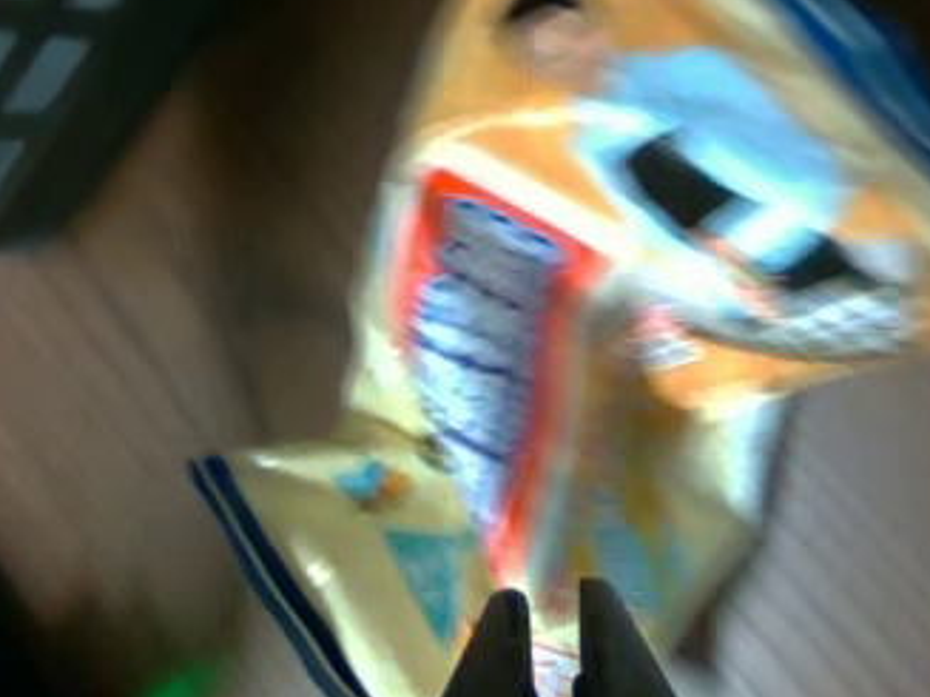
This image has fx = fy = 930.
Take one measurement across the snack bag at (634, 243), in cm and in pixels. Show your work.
Real size ≈ 18.7 cm
Endpoints: (277, 611), (858, 14)
Size in the image = √((858 − 277)² + (611 − 14)²) = 833 px
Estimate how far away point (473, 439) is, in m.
0.18
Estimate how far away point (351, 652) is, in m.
0.22
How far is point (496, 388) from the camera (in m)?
0.18
